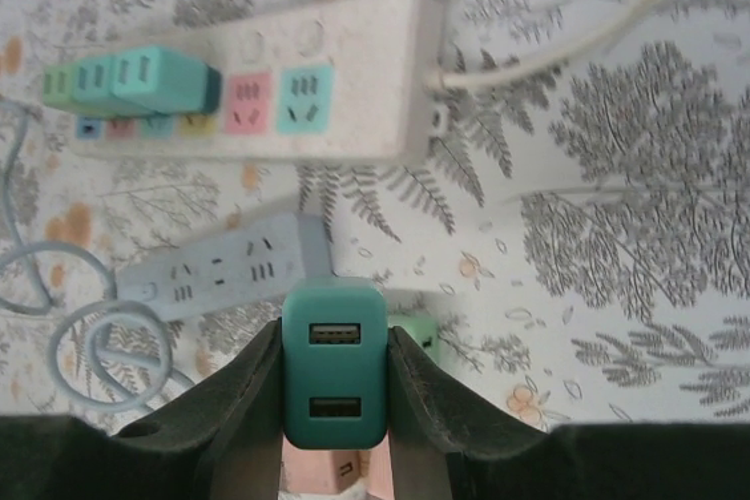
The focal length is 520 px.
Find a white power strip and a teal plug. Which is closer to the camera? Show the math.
White power strip: pixel (323, 77), depth ≈ 26.1 cm
Teal plug: pixel (333, 315), depth ≈ 12.5 cm
Comparison: 12.5 < 26.1
Answer: teal plug
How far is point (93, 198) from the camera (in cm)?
44.3
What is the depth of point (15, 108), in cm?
52.5
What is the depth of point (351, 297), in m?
0.12
